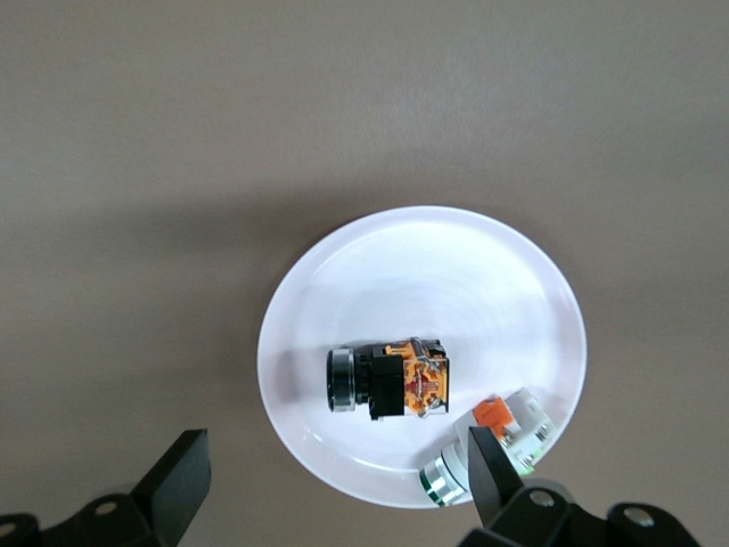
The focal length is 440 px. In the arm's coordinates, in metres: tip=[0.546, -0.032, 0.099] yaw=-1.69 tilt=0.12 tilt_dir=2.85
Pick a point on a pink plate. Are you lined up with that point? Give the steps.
Pink plate: pixel (423, 286)
Spot straight below the gripper: (350, 336)
Error right in the image ≈ 0.043 m
Error up in the image ≈ 0.030 m
Image right, in the arm's axes = (cos(yaw), sin(yaw)) = (cos(-1.69), sin(-1.69)) = (-0.119, -0.993)
Image up, in the arm's axes = (-sin(yaw), cos(yaw)) = (0.993, -0.119)
Move = error right × image right + error up × image up = 0.043 × (-0.119, -0.993) + 0.030 × (0.993, -0.119) = (0.025, -0.046) m
Target = tip + move = (0.546, -0.032) + (0.025, -0.046) = (0.571, -0.078) m
Length of the move = √(0.025² + (-0.046)²) = 0.052 m
Lined up (within 0.02 m)? 0.052 ≥ 0.02, so no
